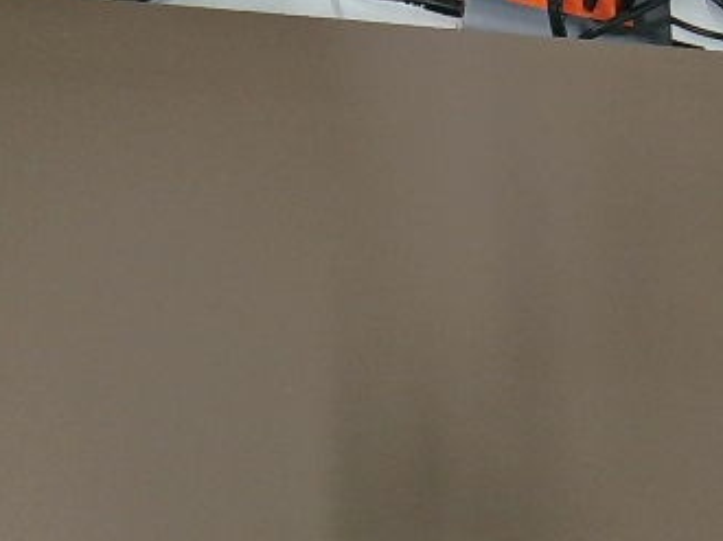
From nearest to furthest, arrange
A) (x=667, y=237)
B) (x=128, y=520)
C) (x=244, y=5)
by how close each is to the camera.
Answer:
(x=128, y=520), (x=667, y=237), (x=244, y=5)

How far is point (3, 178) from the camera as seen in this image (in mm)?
332

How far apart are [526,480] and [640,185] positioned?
4.45 inches

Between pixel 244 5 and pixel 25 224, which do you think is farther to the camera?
pixel 244 5

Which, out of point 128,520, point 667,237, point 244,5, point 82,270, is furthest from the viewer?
point 244,5

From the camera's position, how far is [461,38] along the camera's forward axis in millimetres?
363

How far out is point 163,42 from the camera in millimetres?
352

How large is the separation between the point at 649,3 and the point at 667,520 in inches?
8.56

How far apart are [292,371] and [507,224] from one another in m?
0.09

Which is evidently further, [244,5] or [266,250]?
[244,5]

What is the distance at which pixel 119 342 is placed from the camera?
317 millimetres

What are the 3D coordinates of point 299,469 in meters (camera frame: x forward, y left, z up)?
(0.308, 0.018, -0.059)

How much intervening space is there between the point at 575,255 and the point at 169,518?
0.15 metres

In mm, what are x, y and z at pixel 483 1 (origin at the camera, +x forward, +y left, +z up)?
(416, -50, 112)

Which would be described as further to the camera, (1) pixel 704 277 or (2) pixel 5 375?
(1) pixel 704 277

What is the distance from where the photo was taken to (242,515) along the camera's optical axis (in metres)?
0.30

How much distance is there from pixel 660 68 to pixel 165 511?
0.749 ft

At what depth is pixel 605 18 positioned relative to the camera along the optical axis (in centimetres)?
42.0

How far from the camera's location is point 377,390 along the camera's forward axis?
318mm

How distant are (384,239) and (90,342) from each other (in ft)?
0.31

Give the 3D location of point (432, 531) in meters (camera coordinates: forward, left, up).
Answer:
(0.304, -0.021, -0.077)

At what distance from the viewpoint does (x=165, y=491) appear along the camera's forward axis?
0.30m

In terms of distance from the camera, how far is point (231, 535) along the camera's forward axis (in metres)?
0.30
